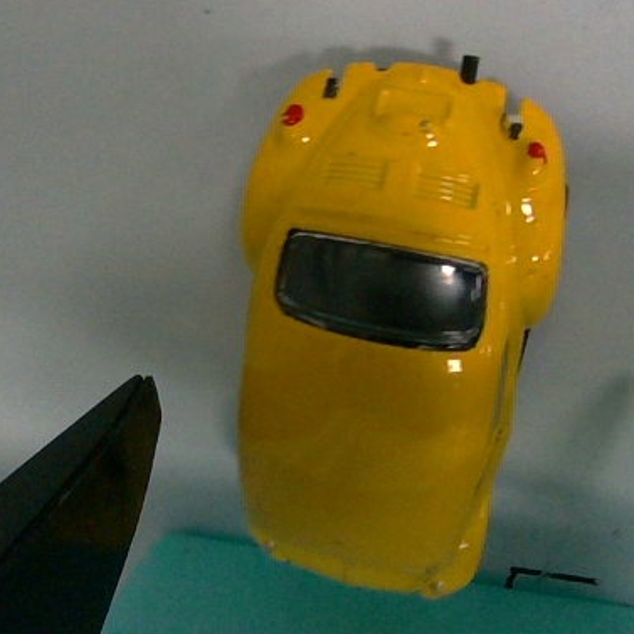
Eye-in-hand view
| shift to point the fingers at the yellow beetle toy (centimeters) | left 0.5 and up 2.3 |
